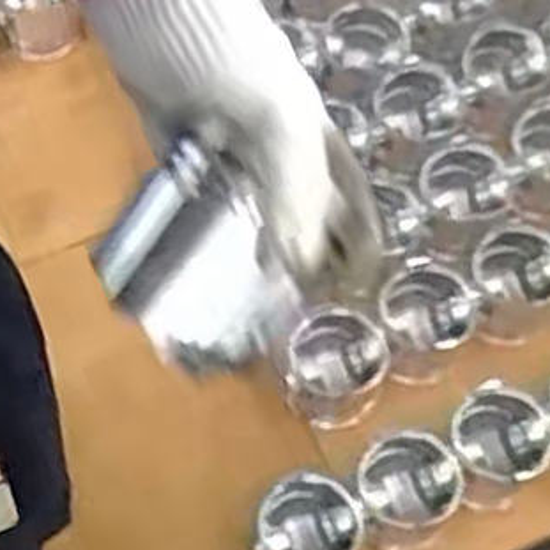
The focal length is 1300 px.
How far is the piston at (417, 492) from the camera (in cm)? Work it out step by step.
Edge pixels: (383, 437), (430, 543)
Real span ≈ 10.6 cm
Span in pixels = √((430 − 383)² + (543 − 437)²) = 116 px
Distance from the camera = focal length × real span / span in pixels = 1300 × 10.6 / 116 = 118.8 cm
